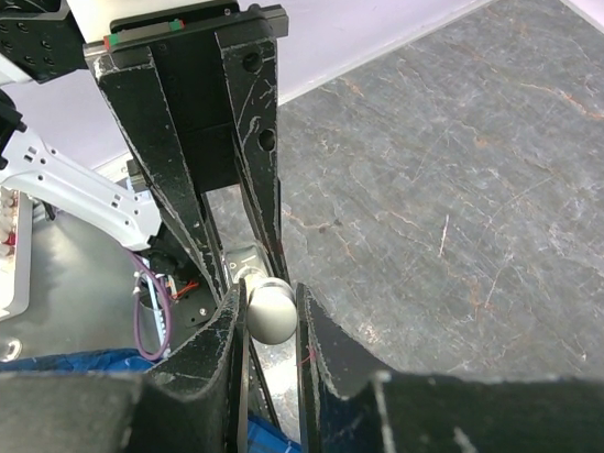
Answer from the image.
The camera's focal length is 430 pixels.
camera to pixel [393, 271] distance pls The depth is 61.6 cm.
What depth does the camera see pixel [108, 228] at? Pixel [108, 228] sits about 52.3 cm away.
Between pixel [268, 429] and pixel [343, 139], what's closest to the camera? Pixel [268, 429] is nearer the lens.
Tell me which of pixel [317, 13] and pixel [188, 156] is more distant from the lens. Pixel [317, 13] is the more distant one.
Tell me how far into the scene pixel [20, 59] sits, measured from the camera. It's about 25.6 cm away.
